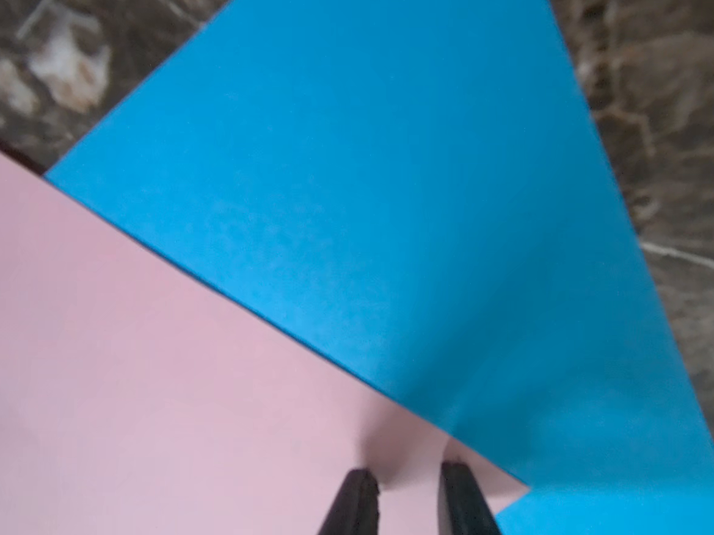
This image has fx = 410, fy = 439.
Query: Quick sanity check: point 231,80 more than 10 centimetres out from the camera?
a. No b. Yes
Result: a
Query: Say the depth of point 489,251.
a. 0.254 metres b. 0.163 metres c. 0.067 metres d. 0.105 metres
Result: c
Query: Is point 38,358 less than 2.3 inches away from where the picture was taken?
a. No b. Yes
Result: a
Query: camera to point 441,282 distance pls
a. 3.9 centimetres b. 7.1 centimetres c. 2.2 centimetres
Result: b
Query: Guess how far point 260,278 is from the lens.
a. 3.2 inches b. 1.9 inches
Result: a
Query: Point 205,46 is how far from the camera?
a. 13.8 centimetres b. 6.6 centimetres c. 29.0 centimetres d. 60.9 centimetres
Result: b
